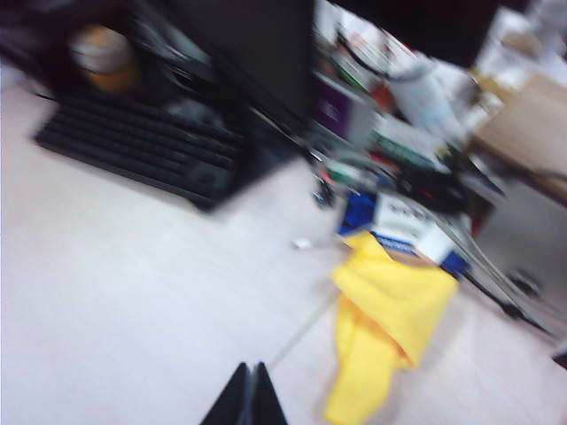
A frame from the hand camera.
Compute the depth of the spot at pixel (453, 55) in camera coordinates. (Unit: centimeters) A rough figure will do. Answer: 53 cm.
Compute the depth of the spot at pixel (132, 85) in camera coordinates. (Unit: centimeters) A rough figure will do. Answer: 75 cm.
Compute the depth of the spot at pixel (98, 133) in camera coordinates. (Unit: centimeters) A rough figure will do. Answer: 68 cm.
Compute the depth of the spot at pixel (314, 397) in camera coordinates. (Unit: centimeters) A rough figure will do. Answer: 50 cm.
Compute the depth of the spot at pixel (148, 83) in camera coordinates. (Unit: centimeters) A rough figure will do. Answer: 79 cm.
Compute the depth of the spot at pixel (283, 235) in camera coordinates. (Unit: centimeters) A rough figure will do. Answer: 63 cm.
